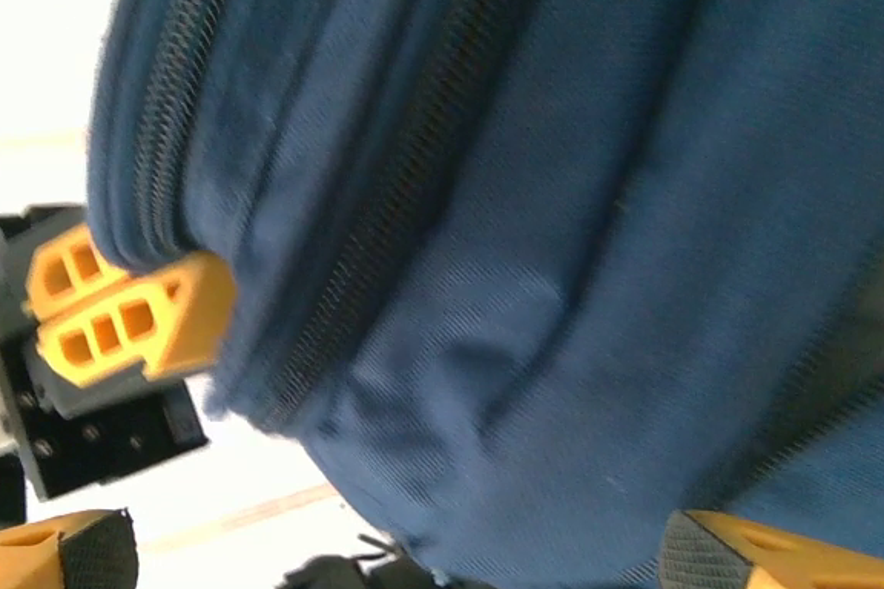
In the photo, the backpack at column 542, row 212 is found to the right of the gripper.
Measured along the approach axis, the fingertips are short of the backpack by 32 millimeters.
